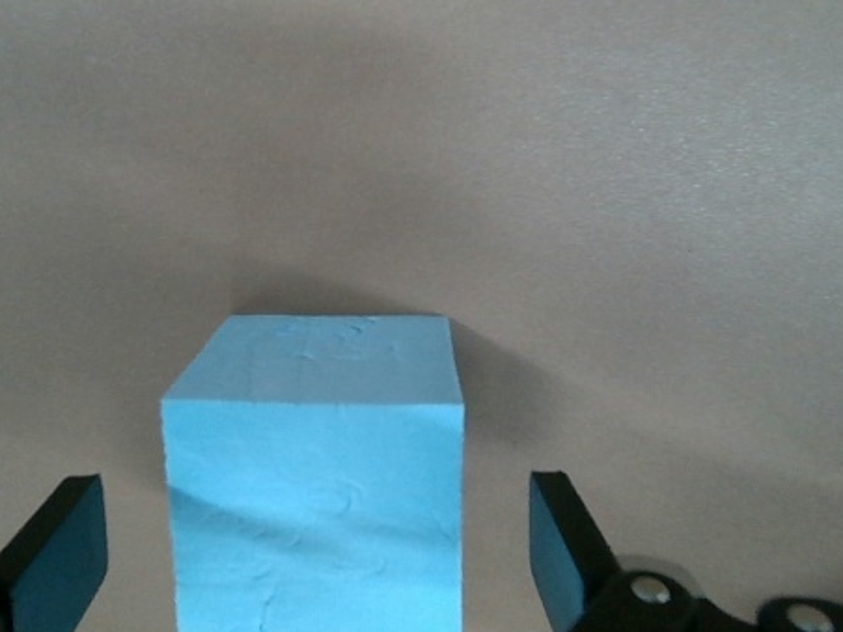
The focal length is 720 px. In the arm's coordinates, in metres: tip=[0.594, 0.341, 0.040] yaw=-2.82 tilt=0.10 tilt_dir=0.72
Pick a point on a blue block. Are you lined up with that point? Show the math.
Blue block: at (312, 429)
Where the gripper would land: (317, 485)
Offset right in the image ≈ 0.003 m
Offset up in the image ≈ 0.022 m
Image right, in the arm's axes = (cos(yaw), sin(yaw)) = (cos(-2.82), sin(-2.82)) = (-0.949, -0.316)
Image up, in the arm's axes = (-sin(yaw), cos(yaw)) = (0.316, -0.949)
Move = offset right × image right + offset up × image up = 0.003 × (-0.949, -0.316) + 0.022 × (0.316, -0.949) = (0.004, -0.022) m
New position = tip + move = (0.594, 0.341) + (0.004, -0.022) = (0.598, 0.319) m
Length of the move = √(0.004² + (-0.022)²) = 0.022 m
Lined up (within 0.02 m)? 0.022 ≥ 0.02, so no
